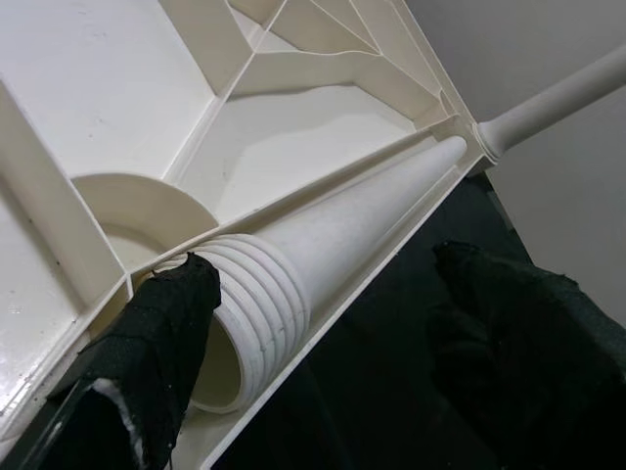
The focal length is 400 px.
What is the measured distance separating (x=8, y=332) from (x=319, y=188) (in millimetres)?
111

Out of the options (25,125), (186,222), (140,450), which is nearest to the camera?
(140,450)

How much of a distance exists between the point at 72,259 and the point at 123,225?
0.065 feet

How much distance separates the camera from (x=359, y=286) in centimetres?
15.3

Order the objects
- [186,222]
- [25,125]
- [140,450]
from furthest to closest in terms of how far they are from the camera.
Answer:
[186,222] → [25,125] → [140,450]

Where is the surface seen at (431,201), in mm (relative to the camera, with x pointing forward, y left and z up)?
(213, -62, 18)

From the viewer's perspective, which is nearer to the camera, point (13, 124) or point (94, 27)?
point (13, 124)

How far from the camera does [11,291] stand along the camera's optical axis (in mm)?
94

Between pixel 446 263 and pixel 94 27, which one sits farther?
pixel 94 27

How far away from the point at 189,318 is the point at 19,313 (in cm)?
4.7

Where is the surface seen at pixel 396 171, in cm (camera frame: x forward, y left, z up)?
(19.3, -3.9, 3.1)

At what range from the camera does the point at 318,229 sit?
132 mm

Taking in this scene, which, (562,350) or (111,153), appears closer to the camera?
(562,350)

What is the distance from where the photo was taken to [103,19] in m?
0.143

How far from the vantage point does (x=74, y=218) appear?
9.4 cm

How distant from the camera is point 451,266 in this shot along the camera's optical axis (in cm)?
10.2

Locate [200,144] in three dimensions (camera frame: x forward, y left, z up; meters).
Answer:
(0.153, 0.045, 0.035)

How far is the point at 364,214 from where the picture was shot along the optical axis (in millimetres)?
152

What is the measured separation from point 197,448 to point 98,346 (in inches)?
1.76

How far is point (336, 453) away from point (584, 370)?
122 mm

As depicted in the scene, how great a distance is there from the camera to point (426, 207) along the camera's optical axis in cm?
20.3

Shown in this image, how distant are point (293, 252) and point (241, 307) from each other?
0.031 meters

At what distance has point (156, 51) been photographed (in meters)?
0.157
